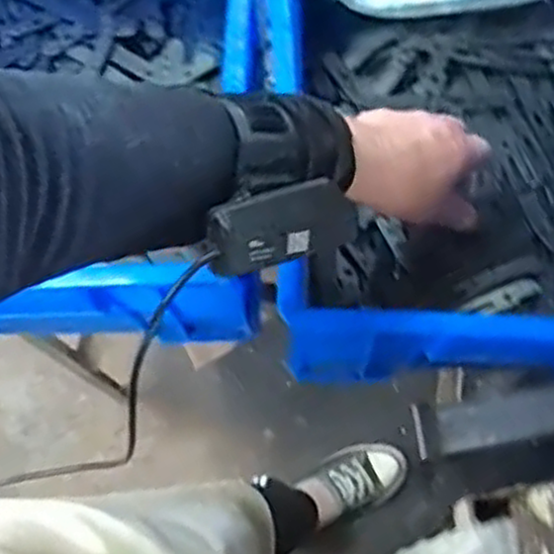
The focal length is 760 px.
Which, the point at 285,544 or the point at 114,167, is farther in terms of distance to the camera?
the point at 285,544

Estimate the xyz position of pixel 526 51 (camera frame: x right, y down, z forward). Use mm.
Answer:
(207, -186, 626)

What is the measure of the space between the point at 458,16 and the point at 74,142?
0.45 meters

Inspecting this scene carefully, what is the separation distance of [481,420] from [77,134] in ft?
1.12

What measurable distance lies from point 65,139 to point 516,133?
1.406ft

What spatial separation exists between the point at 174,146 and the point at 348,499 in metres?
0.89

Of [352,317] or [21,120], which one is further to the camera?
[352,317]

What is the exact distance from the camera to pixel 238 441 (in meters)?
1.23

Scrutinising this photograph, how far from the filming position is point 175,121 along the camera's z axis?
1.101 ft

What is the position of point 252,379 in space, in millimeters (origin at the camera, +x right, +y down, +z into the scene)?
(-38, 166, 1224)

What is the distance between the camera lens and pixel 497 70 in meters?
0.63

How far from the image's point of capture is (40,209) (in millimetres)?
298

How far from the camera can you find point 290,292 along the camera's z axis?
18.29 inches

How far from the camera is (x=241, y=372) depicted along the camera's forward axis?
1.23 m

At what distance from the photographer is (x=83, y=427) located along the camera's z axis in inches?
49.41

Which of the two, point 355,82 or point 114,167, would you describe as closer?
point 114,167

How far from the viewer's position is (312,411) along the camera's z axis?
1.21 meters

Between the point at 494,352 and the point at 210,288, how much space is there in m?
0.22

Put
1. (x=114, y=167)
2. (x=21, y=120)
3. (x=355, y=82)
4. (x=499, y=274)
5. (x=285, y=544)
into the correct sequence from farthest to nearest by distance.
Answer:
(x=285, y=544) > (x=355, y=82) > (x=499, y=274) > (x=114, y=167) > (x=21, y=120)

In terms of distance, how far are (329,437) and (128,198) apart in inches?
36.50

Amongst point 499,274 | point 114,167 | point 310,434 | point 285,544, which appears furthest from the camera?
point 310,434

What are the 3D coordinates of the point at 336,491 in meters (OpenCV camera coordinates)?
(0.090, 0.321, 1.124)

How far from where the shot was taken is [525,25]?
64.1 centimetres
